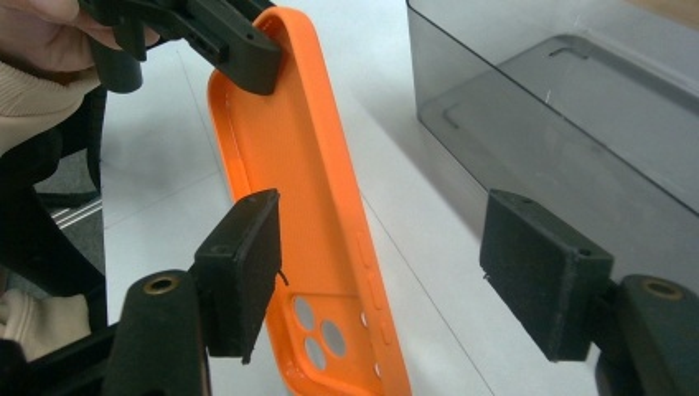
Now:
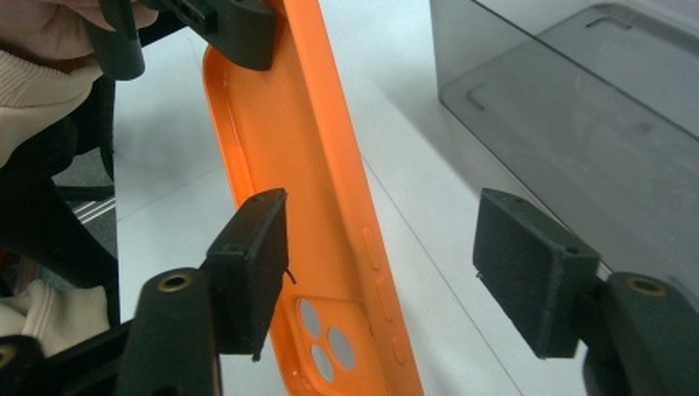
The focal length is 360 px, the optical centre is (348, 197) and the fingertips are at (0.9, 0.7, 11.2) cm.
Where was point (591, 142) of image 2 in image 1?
[549, 162]
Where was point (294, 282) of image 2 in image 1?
[286, 284]
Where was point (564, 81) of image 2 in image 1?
[529, 106]
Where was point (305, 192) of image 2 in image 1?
[302, 200]
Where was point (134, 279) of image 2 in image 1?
[122, 285]
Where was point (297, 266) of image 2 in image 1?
[291, 267]
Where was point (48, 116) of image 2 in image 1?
[39, 125]
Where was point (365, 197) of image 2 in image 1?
[357, 204]
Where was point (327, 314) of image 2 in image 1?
[321, 308]
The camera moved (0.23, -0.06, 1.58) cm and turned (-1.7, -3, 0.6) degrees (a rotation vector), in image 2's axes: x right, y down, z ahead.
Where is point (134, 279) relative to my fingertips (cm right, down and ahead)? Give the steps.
Same point in image 1: (122, 285)
Lens distortion: small
Without the rotation = (122, 285) rotated by (1.7, 3, -0.6) degrees = (150, 273)
Shift in x = 150 - 134 = 16 px
Pixels from centre = 150 - 348 = -198 px
Depth = (focal length * move right - pixels from centre * move ahead) / shift = (360 * 0.23 - (-198) * 1.58) / 16 = (82.8 - (-312.84)) / 16 = 395.64 / 16 = 24.7 cm
Right of the camera ~ -14.8 cm
Down from the camera ~ 5.7 cm
Offset = (right, down, depth) - fingertips = (-14.8, 5.7, 24.7) - (0.9, 0.7, 11.2) = (-15.7, 5.0, 13.5) cm
Would closing now pinch that exact spot? no
